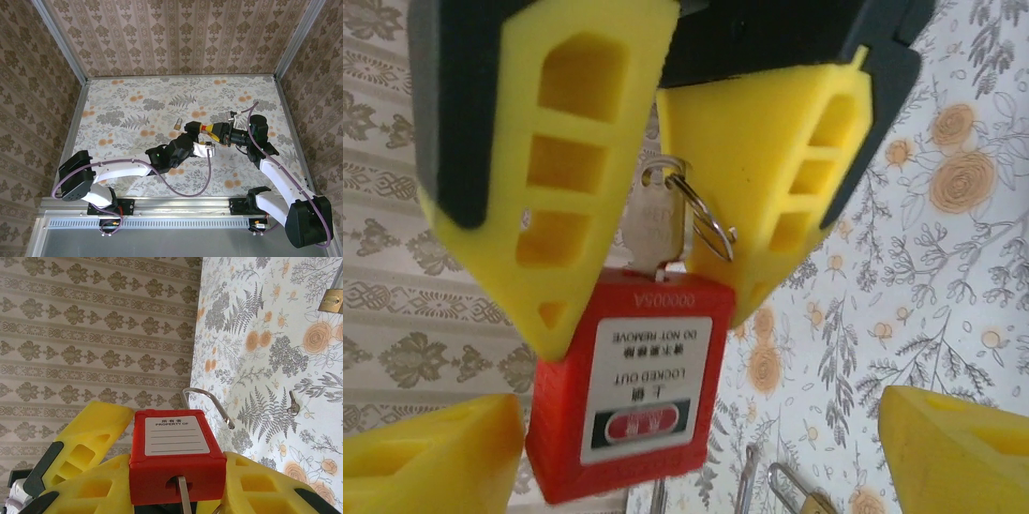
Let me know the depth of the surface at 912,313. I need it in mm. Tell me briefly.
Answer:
Roughly 270mm.
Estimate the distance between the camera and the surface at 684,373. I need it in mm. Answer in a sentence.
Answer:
It's 90mm away.
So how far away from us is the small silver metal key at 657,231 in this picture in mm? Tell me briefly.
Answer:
Close to 89mm.
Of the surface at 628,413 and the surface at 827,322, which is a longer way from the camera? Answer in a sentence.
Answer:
My answer is the surface at 827,322.
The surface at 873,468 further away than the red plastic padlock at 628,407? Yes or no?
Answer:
Yes.
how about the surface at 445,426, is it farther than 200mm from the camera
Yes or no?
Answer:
No.
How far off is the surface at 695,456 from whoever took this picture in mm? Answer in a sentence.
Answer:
The depth is 97mm.
